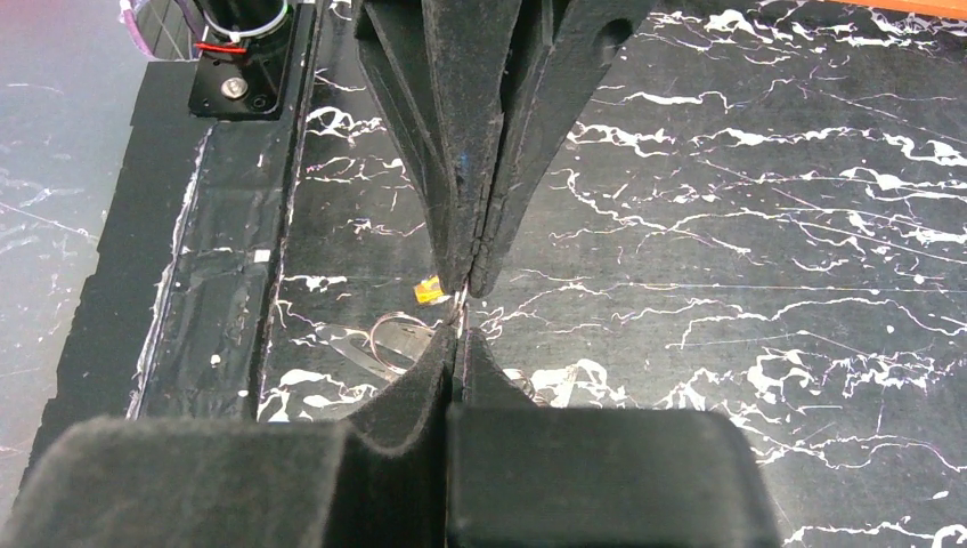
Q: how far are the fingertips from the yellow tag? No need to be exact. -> 0.19 meters.
